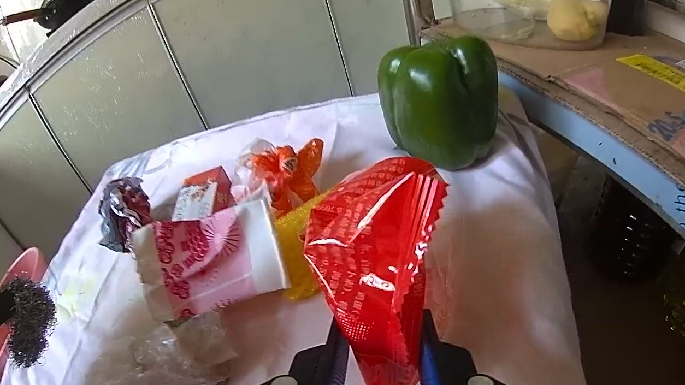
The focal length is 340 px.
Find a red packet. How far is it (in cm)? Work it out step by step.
Position in the image: (368, 233)
Edge pixels: (316, 276), (424, 292)
Span in pixels = sqrt((424 - 316)^2 + (292 - 276)^2) = 109 px
Real span ≈ 3.5 cm
Distance = focal length * real span / span in pixels = 340 * 3.5 / 109 = 10.9 cm
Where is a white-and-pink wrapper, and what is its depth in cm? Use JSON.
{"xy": [211, 262], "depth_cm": 15.8}
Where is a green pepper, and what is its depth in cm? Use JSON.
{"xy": [438, 90], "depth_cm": 17.9}
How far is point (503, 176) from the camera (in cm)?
20.4
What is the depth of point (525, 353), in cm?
13.1
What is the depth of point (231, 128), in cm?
31.6
